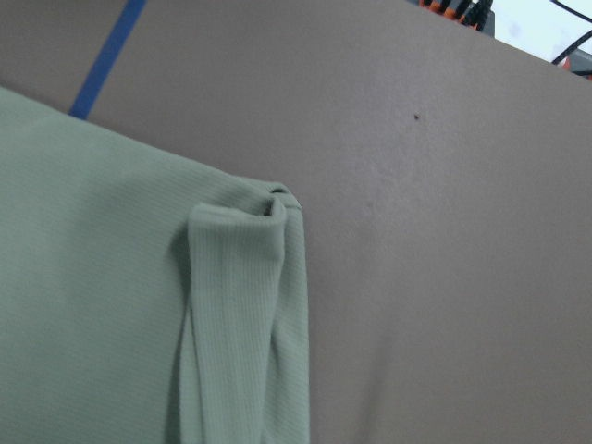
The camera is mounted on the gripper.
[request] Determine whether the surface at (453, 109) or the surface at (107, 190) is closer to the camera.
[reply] the surface at (107, 190)
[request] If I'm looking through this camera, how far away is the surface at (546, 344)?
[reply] 25.6 centimeters
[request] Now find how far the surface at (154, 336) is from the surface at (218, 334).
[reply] 3.3 centimeters
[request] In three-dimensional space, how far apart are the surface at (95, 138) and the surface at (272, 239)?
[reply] 11.0 centimeters
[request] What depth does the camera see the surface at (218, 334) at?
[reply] 22.1 centimeters
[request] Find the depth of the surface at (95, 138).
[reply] 22.9 centimeters
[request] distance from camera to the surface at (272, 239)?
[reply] 21.8 centimeters
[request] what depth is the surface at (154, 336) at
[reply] 21.8 centimeters
